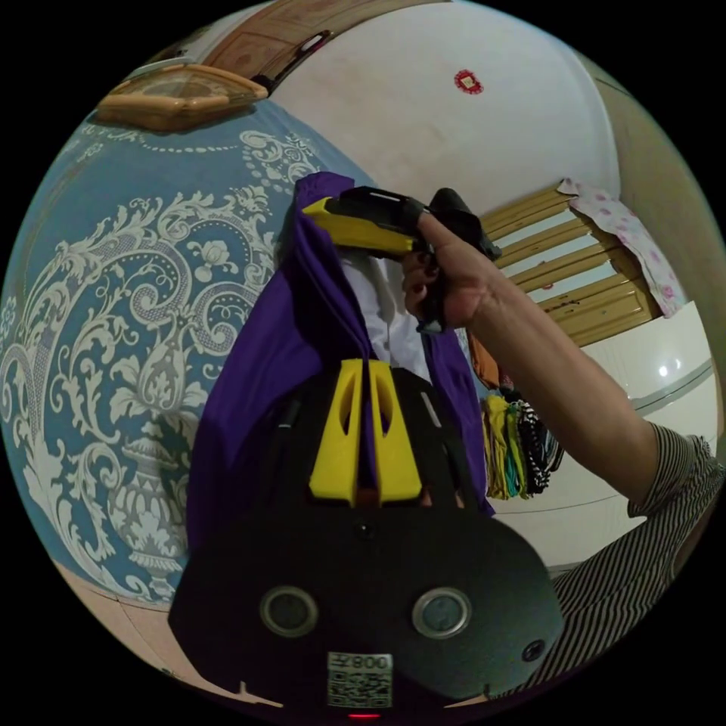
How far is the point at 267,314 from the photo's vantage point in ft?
0.62

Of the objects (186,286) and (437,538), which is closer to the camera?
(437,538)

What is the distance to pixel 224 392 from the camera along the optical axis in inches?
5.92

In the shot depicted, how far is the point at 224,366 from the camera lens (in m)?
0.16

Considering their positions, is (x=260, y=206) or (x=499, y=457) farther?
(x=499, y=457)

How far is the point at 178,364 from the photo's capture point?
0.13m

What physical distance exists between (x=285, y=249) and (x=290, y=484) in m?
0.28

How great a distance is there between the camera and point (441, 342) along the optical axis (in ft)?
1.73

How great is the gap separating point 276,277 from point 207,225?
10.6 cm

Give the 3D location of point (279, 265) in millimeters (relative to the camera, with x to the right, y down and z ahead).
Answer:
(-108, -129, 228)

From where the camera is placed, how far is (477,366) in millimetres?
771

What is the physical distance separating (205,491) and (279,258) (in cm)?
25.8

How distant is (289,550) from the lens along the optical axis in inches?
1.61

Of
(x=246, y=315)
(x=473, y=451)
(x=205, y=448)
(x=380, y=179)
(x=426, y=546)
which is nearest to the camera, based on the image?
(x=426, y=546)

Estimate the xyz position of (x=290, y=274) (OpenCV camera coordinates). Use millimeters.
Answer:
(-88, -107, 215)

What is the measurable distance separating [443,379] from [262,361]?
1.319 feet

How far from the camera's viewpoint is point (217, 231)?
0.17m

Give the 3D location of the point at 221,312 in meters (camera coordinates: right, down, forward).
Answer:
(-0.135, -0.053, 0.165)

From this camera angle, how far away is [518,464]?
57.9 centimetres

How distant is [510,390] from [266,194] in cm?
131.7

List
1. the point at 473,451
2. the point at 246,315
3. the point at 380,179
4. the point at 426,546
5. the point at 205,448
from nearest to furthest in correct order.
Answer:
the point at 426,546
the point at 205,448
the point at 246,315
the point at 473,451
the point at 380,179

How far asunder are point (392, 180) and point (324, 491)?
252.6 centimetres

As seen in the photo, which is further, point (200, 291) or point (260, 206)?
point (260, 206)
